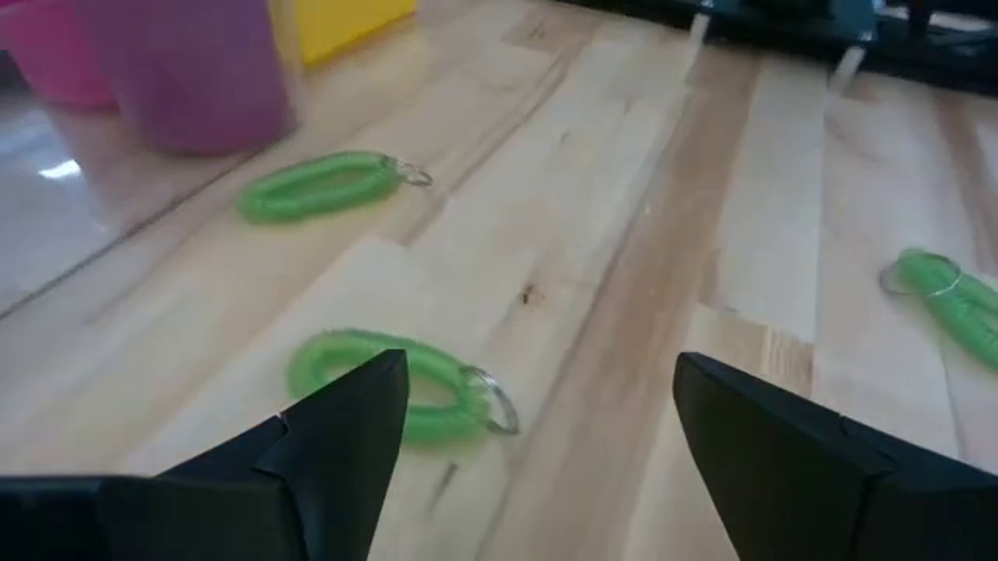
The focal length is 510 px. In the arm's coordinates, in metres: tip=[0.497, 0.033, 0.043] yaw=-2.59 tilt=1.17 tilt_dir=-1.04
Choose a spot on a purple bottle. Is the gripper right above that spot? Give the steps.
Purple bottle: pixel (189, 59)
Going straight down, the gripper lands at: (527, 477)
Gap right in the picture ≈ -0.134 m
Gap up in the picture ≈ 0.137 m
Picture right, in the arm's axes = (cos(yaw), sin(yaw)) = (cos(-2.59), sin(-2.59)) = (-0.852, -0.524)
Picture up, in the arm's axes = (-sin(yaw), cos(yaw)) = (0.524, -0.852)
Move = gap right × picture right + gap up × picture up = -0.134 × (-0.852, -0.524) + 0.137 × (0.524, -0.852) = (0.186, -0.047) m
Goal = tip + move = (0.497, 0.033) + (0.186, -0.047) = (0.683, -0.014) m
Distance to move = √(0.186² + (-0.047)²) = 0.192 m
Lined up (within 0.02 m)? 0.192 ≥ 0.02, so no
